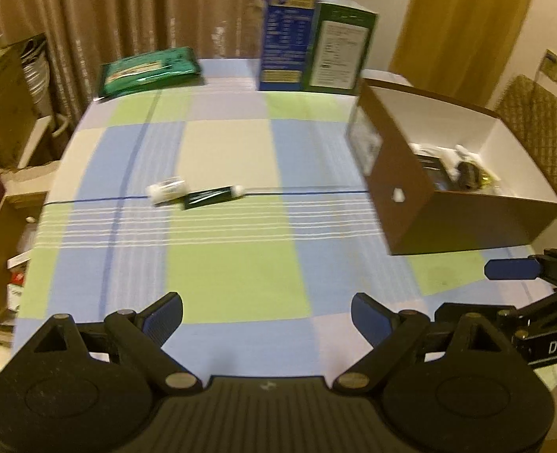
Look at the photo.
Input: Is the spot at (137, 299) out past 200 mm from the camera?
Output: Yes.
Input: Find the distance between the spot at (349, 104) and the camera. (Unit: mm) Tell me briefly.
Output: Looks like 561 mm.
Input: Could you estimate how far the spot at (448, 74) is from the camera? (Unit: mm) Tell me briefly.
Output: It's about 744 mm away.
